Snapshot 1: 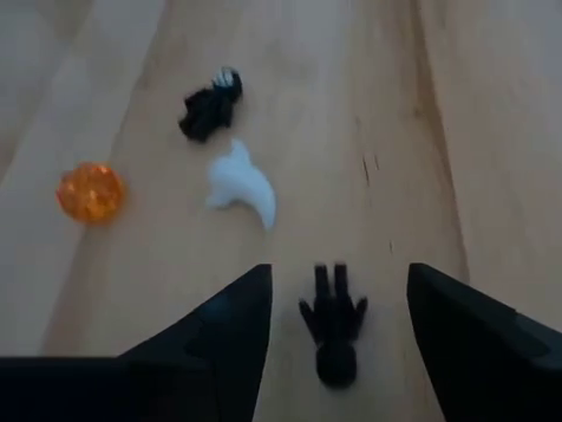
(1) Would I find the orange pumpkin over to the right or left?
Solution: Left
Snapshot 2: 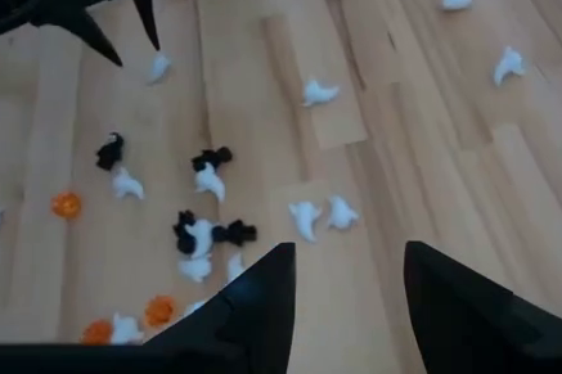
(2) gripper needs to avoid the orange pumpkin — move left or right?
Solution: Right
